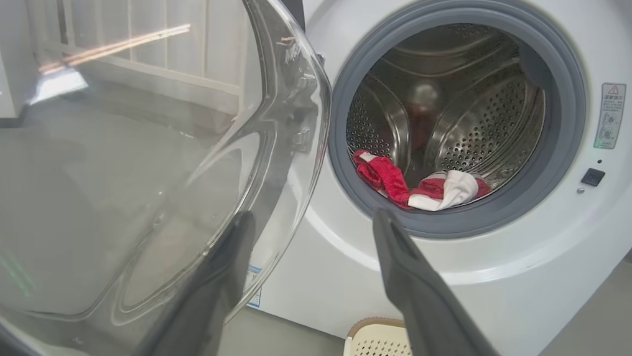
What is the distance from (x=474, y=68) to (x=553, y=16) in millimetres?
341

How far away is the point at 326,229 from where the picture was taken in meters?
0.51

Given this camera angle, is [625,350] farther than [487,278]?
Yes

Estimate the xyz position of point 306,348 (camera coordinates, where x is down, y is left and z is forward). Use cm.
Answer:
(33.5, 1.8, 58.1)

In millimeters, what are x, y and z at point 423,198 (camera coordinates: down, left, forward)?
(34, -180, 512)

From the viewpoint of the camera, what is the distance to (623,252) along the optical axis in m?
0.42

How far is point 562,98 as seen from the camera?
1.221 feet

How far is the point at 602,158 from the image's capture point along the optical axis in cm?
38.8

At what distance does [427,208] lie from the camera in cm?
50.9

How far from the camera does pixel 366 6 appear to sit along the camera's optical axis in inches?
14.95

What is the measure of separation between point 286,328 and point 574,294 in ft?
1.67

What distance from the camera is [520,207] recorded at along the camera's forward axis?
0.45 metres

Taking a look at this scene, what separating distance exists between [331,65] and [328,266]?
1.060 ft

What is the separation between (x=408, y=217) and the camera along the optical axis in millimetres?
513

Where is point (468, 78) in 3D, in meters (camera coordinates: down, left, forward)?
(-0.223, -0.341, 0.690)

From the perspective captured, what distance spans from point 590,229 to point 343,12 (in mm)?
467

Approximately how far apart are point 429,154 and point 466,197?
27.4 cm

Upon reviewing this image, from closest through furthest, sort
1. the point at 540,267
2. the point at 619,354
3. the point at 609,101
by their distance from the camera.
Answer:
the point at 609,101 < the point at 540,267 < the point at 619,354

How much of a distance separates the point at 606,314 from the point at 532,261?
2.482 ft

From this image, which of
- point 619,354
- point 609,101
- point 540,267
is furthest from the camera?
point 619,354

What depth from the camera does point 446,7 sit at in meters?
0.37

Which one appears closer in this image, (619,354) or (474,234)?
(474,234)

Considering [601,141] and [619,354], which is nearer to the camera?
[601,141]
